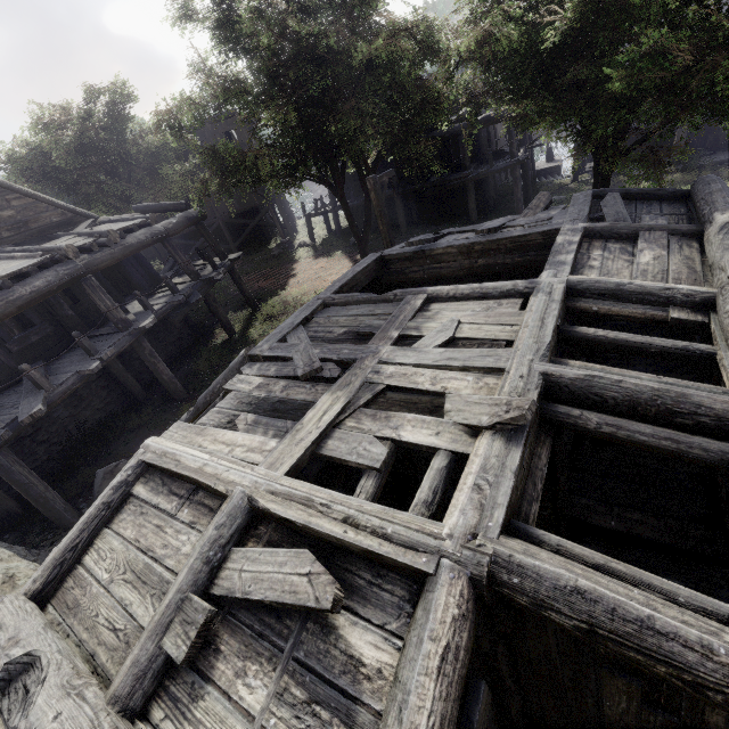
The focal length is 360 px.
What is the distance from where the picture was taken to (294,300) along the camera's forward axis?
17.9 metres

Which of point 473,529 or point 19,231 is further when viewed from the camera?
point 19,231

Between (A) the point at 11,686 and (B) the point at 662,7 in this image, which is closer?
(A) the point at 11,686

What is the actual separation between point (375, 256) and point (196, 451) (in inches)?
263

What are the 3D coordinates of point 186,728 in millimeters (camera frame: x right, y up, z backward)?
(-1301, -2656, -2660)

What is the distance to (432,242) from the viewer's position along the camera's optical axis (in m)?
8.84

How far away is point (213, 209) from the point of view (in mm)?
27500

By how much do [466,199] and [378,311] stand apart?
19.6m

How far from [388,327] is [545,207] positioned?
21.3 feet

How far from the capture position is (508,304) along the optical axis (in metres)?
5.57

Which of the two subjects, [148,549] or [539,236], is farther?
[539,236]

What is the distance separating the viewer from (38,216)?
11.8 meters

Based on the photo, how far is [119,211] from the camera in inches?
906

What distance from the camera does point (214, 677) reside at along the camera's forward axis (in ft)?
9.27

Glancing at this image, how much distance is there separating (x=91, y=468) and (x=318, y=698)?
10.4 metres

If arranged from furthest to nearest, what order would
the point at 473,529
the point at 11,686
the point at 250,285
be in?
the point at 250,285
the point at 11,686
the point at 473,529

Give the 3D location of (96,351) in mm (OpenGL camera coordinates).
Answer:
(-7411, 362, -10070)

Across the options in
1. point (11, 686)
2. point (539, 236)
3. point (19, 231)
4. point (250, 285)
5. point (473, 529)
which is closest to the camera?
point (473, 529)

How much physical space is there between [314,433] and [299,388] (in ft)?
4.24

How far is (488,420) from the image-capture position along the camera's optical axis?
3.50 metres

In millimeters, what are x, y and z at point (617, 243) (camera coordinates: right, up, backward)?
(4471, 2140, -6430)

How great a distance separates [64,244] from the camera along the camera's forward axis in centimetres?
994

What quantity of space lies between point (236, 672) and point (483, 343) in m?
4.27
